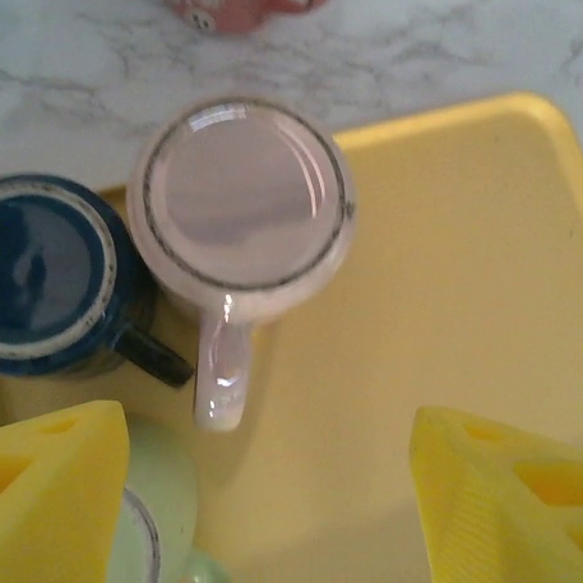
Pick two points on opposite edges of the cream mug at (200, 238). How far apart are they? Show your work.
True size ~ 7.2 cm
Opposite edges: (128, 192), (300, 303)
Size in pixels = sqrt((300 - 128)**2 + (303 - 192)**2) = 205 px
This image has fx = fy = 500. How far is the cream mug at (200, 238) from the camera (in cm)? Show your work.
Depth = focal length * true size / size in pixels = 500 * 7.2 / 205 = 17.6 cm
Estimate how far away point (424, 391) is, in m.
0.29
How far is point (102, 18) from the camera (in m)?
0.31
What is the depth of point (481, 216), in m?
0.32
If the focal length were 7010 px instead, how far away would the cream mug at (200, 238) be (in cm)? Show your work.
Depth = focal length * true size / size in pixels = 7010 * 7.2 / 205 = 246.2 cm
